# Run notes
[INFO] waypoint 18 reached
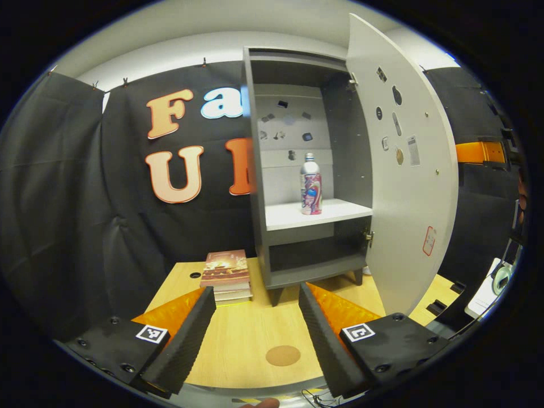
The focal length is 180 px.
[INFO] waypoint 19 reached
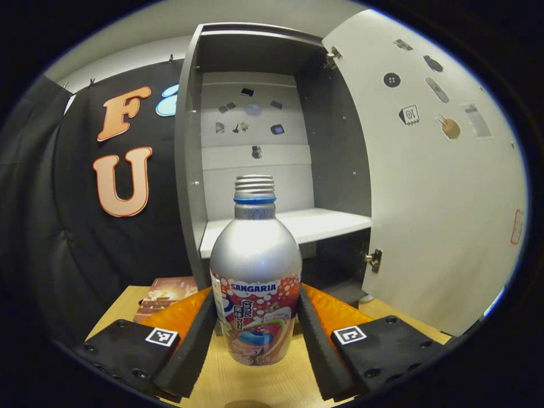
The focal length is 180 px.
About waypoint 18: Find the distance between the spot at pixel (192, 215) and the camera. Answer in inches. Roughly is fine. approximately 36in
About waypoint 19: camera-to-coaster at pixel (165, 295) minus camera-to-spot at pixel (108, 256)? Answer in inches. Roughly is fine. approximately -6in
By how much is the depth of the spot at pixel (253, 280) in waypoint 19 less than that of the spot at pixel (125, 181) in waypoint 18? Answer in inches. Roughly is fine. 27in
